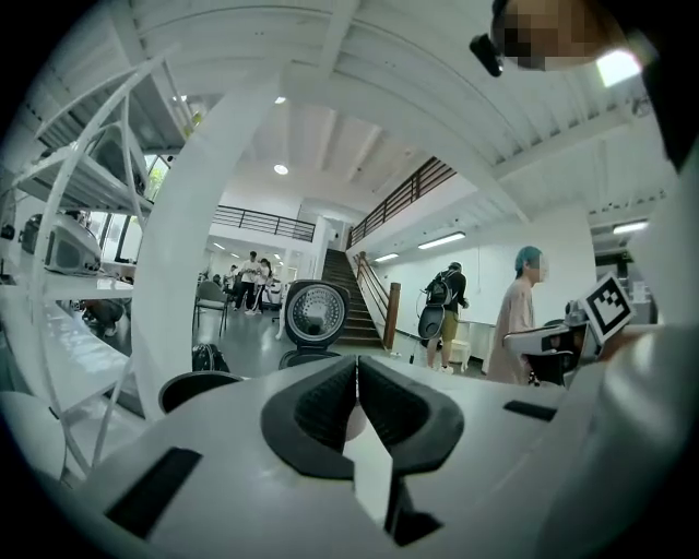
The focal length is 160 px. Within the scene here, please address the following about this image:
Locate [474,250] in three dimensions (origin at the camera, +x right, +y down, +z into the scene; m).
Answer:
(2.351, -0.513, 2.769)

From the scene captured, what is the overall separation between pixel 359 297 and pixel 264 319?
2.358 meters

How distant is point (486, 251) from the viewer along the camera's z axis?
99.78 inches

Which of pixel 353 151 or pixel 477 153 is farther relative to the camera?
pixel 353 151

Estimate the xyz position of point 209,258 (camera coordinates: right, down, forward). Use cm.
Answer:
(-497.5, -64.6, 459.7)

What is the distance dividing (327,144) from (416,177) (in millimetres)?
3302

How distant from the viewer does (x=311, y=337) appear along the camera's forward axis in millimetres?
625

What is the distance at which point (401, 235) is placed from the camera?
3664mm

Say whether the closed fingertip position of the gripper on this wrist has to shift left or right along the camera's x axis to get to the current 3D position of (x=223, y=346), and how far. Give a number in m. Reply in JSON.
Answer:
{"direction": "left", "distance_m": 1.772}

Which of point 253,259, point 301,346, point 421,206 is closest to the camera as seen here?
point 301,346

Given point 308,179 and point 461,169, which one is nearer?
point 461,169

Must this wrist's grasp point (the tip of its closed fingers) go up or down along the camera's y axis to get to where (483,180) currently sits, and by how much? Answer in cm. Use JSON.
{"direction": "up", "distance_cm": 113.5}

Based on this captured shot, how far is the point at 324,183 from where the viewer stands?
19.620ft

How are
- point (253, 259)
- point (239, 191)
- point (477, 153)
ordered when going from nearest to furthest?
point (477, 153)
point (253, 259)
point (239, 191)

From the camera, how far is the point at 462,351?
2.138 m

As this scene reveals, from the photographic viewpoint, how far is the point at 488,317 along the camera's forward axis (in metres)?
2.305

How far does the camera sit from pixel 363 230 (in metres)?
5.565

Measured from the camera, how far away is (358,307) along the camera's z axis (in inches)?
148.11

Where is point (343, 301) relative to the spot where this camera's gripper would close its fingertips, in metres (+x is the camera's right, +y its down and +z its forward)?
(-0.050, 0.050, 0.564)

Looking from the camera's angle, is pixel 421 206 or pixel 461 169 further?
pixel 421 206

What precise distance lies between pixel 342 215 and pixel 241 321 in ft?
17.071

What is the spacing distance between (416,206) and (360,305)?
2446mm

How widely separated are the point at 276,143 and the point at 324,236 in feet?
14.986

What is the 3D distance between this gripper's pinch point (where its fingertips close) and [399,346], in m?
3.434

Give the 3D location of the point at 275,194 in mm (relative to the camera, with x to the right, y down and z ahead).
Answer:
(-2903, -3071, 5452)

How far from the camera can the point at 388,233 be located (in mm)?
3753

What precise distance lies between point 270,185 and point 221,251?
301.2 centimetres
